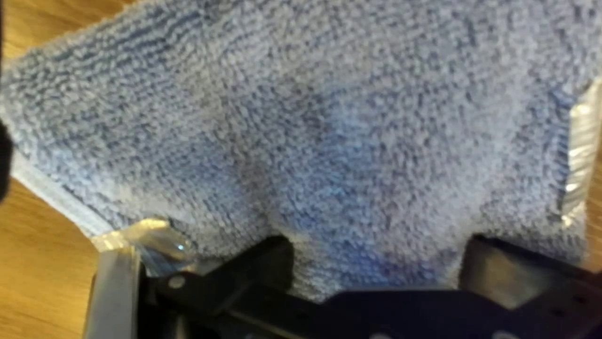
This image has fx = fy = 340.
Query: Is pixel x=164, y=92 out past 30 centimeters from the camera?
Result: Nope
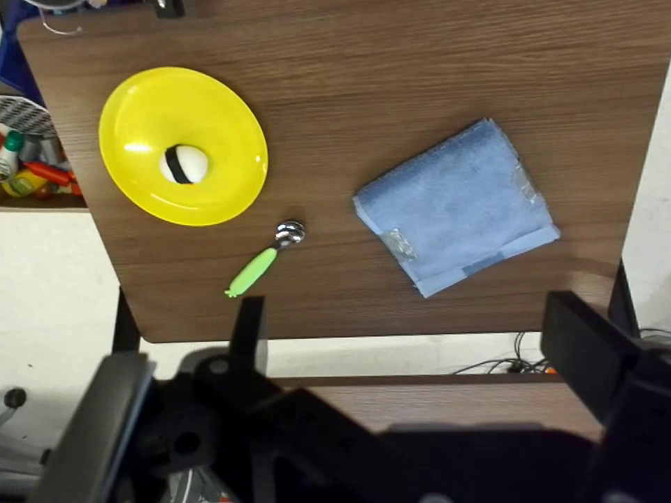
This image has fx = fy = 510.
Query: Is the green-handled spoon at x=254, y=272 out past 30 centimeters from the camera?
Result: Yep
